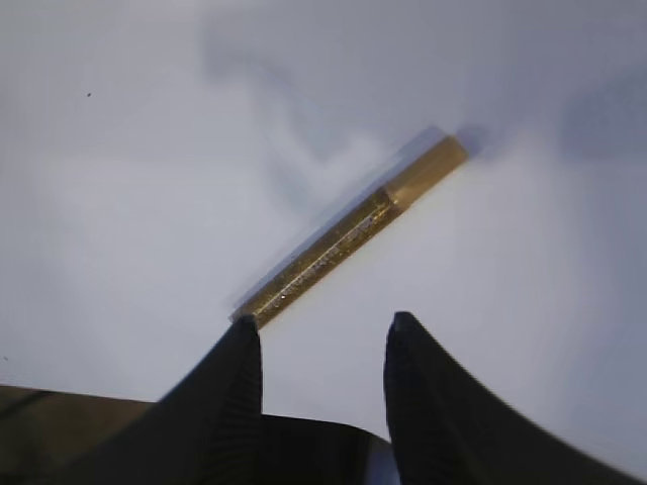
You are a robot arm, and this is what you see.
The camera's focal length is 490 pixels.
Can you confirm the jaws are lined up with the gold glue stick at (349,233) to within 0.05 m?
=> Yep
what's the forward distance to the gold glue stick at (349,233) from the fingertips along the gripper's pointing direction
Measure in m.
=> 0.088 m
